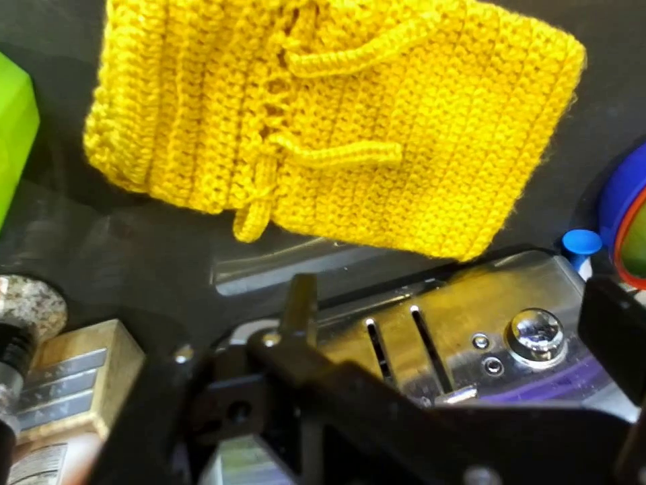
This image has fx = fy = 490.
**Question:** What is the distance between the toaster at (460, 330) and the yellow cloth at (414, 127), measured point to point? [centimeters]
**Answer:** 14.5 centimeters or so.

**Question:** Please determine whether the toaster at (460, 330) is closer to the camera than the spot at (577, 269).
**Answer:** yep

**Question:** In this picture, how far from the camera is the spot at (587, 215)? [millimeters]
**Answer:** The camera is 395 millimeters from the spot at (587, 215).

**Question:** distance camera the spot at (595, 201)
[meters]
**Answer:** It's roughly 0.390 meters from the lens.

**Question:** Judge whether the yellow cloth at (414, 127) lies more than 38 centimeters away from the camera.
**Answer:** nope

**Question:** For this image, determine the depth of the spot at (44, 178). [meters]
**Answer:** I'd say 0.307 meters.

